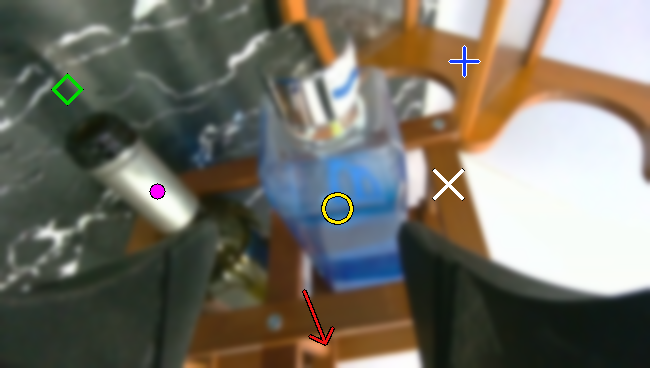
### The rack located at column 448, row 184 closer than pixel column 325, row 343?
yes

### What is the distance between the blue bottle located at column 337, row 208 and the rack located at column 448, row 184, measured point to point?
about 8.9 centimetres

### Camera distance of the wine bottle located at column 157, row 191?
about 16.4 centimetres

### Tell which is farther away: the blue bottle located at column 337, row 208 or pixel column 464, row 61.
pixel column 464, row 61

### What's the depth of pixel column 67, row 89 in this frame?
about 18.5 centimetres

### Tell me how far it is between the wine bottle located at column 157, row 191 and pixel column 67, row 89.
about 8.7 centimetres

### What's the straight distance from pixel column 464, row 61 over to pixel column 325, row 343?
about 28.5 centimetres

